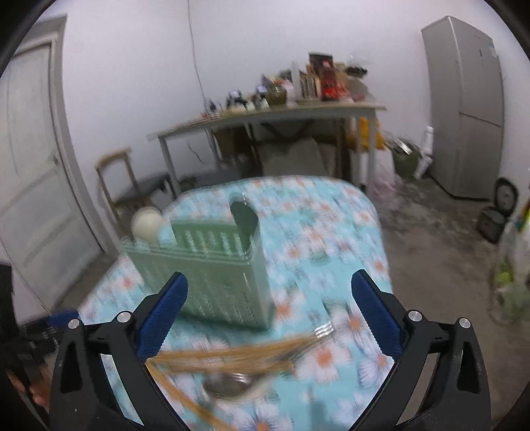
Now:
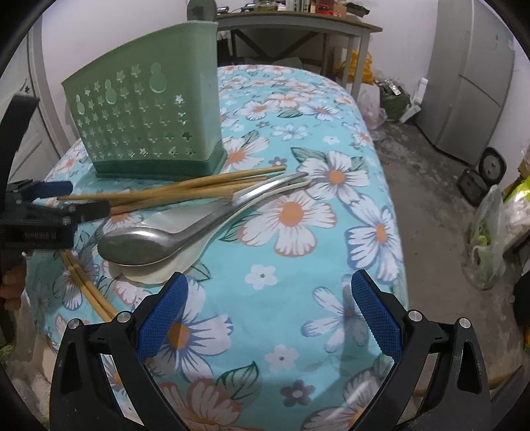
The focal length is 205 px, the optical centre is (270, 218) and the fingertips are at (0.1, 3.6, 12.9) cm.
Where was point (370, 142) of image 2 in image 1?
[384, 269]
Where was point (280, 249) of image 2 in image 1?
[318, 380]
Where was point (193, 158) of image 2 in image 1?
[256, 324]
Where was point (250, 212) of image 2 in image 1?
[299, 360]
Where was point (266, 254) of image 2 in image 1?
[310, 383]
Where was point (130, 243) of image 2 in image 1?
[224, 382]
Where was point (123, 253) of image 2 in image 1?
[219, 388]
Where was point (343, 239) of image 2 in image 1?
[355, 368]
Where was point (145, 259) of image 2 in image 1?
[235, 390]
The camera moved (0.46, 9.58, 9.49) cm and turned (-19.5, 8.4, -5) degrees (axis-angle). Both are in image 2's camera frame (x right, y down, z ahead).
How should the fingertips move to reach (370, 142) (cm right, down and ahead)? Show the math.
In image 1: (384, 269)
Lens distortion: too large to triangulate
Estimated depth ≈ 24.3 cm
Right of the camera ≈ 13.7 cm
Down from the camera ≈ -10.5 cm
Offset = (right, down, depth) - fingertips = (13.7, -10.5, 24.3) - (0.1, 3.6, 12.9) = (13.6, -14.1, 11.4) cm
Between the fingers? no
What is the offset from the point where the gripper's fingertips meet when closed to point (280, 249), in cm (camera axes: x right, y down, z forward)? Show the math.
In image 1: (318, 380)
Lens distortion: too large to triangulate
Estimated depth ≈ 13.2 cm
Right of the camera = (x - centre x) * depth / focal length = (280 - 270) * 13.2 / 205 = 0.6 cm
Down from the camera = (y - centre y) * depth / focal length = (249 - 218) * 13.2 / 205 = 2.0 cm
Offset = (right, down, depth) - fingertips = (0.6, 2.0, 13.2) - (0.1, 3.6, 12.9) = (0.5, -1.6, 0.3) cm
Between the fingers? maybe
